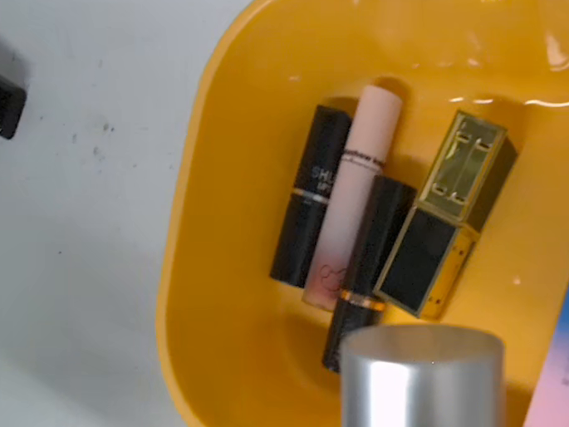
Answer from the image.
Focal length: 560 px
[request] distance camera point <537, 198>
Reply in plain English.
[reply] Roughly 8.2 inches from the viewpoint.
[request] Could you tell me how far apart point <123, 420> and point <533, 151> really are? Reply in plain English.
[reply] Best guess: 10.0 inches.
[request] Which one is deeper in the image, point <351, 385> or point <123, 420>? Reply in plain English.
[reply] Point <123, 420>, I'd say.
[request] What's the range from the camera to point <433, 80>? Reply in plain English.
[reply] Somewhere near 9.4 inches.
